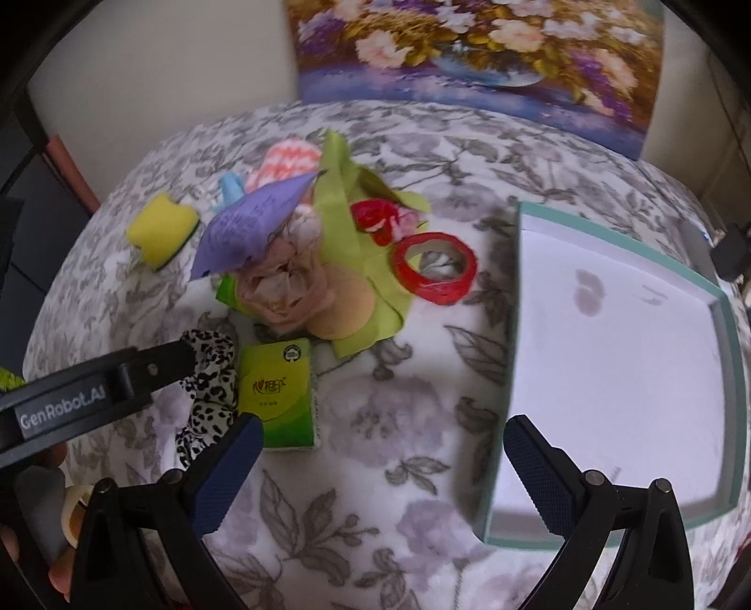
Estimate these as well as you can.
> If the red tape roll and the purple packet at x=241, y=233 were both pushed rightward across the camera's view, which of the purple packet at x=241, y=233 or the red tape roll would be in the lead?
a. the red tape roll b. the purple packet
a. the red tape roll
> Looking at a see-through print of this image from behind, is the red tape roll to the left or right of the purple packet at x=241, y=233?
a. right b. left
b. left
